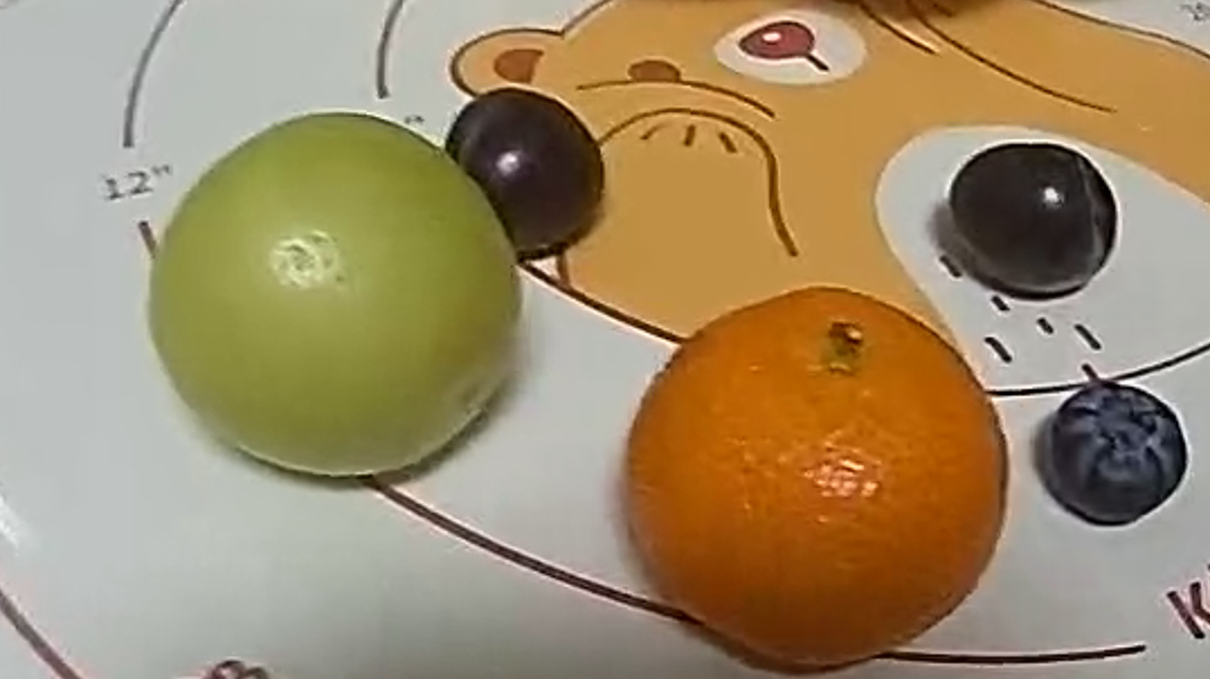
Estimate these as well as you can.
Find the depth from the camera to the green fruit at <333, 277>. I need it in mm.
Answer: 166 mm from the camera.
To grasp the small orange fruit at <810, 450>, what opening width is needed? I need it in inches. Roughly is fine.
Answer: Somewhere near 2 in.
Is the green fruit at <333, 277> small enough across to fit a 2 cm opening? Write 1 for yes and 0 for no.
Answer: 0
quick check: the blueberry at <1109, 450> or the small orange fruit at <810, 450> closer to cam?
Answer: That would be the small orange fruit.
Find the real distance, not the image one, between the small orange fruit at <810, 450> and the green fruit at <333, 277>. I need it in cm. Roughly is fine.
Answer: Somewhere around 6 cm.
